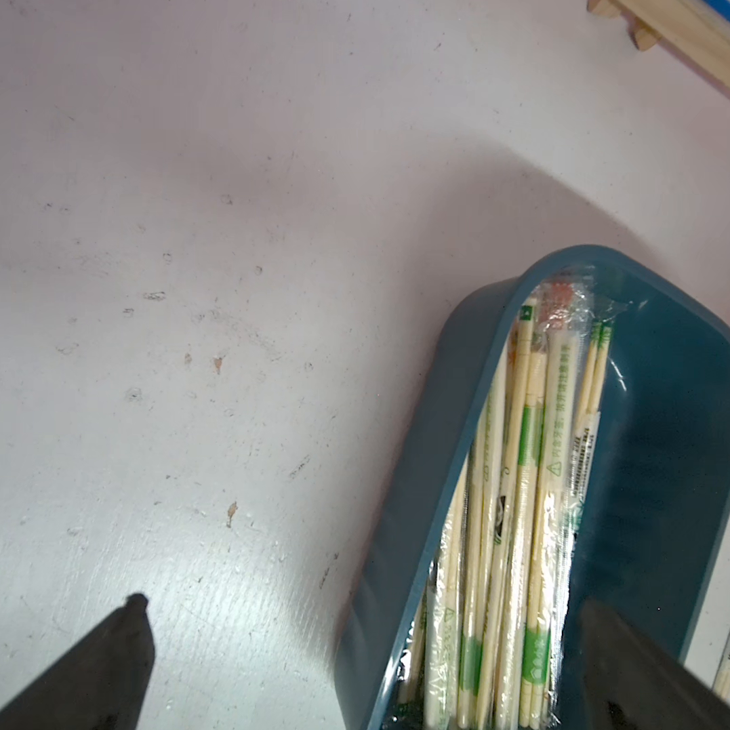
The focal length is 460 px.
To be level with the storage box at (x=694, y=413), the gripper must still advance 15 centimetres.
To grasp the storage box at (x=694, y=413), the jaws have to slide right.
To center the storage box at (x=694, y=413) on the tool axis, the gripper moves 18 centimetres to the right and 4 centimetres down.
